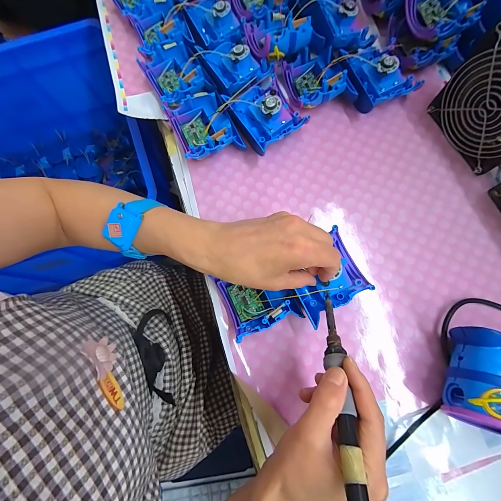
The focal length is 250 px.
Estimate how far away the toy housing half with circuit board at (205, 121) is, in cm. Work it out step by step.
Endpoints: (189, 95), (215, 152)
Real span ~ 8.6 cm
Span in the image = sqrt((215 - 189)**2 + (152 - 95)**2) = 63 px
Distance from the camera = focal length * real span / span in the image = 250 * 8.6 / 63 = 34.1 cm
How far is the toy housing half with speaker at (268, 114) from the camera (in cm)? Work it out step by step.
Endpoints: (257, 153), (308, 115)
Real span ~ 8.6 cm
Span in the image = sqrt((308 - 257)**2 + (153 - 115)**2) = 64 px
Distance from the camera = focal length * real span / span in the image = 250 * 8.6 / 64 = 33.6 cm
